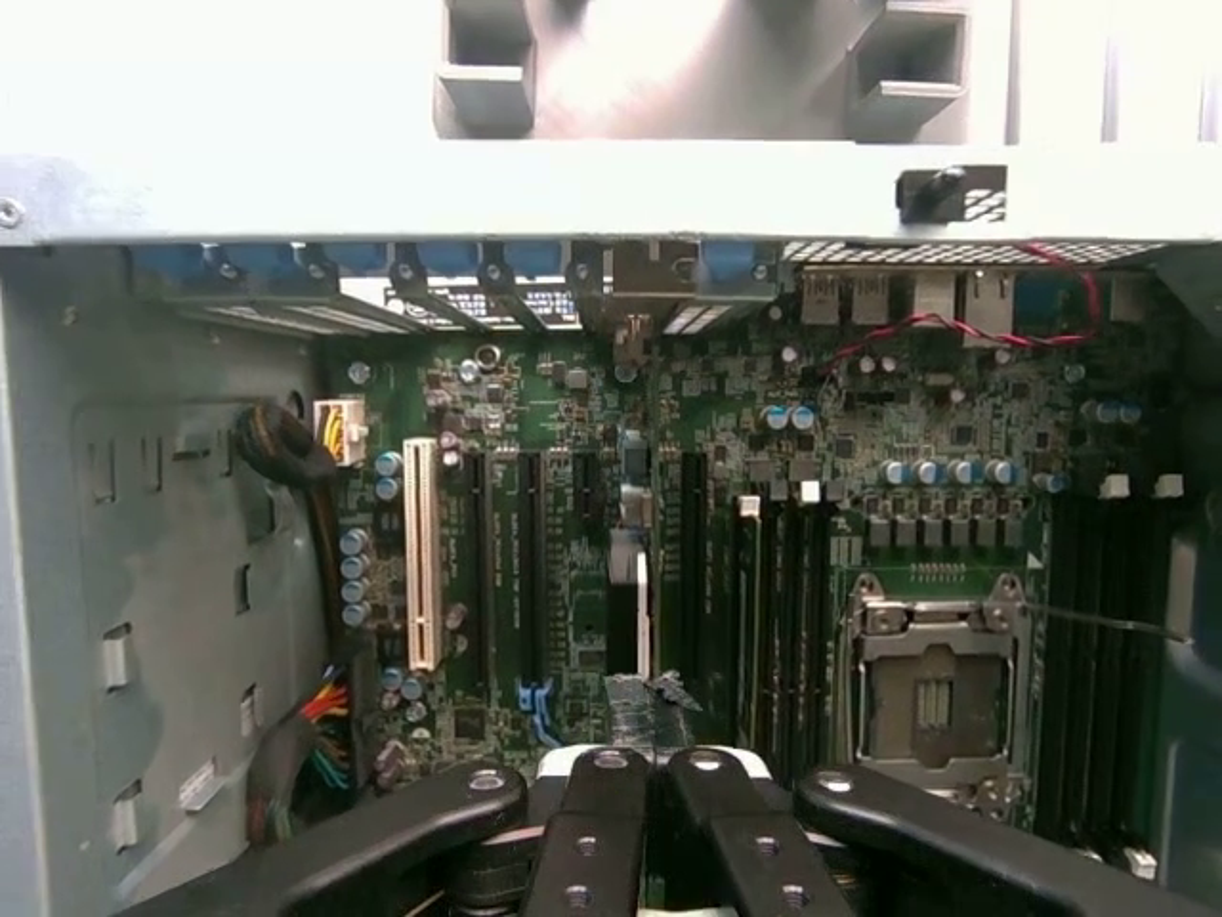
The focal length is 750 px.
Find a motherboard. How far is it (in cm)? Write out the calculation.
Position in the image: (816, 507)
Edges: (340, 548), (1146, 548)
Size in the image = 1146 - 340 = 806 px
Physical size ≈ 30.9 cm
Depth = focal length · physical size / size in the image = 750 · 30.9 / 806 = 28.8 cm
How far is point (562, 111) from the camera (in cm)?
28.9
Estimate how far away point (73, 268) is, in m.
0.15
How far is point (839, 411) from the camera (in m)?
0.28
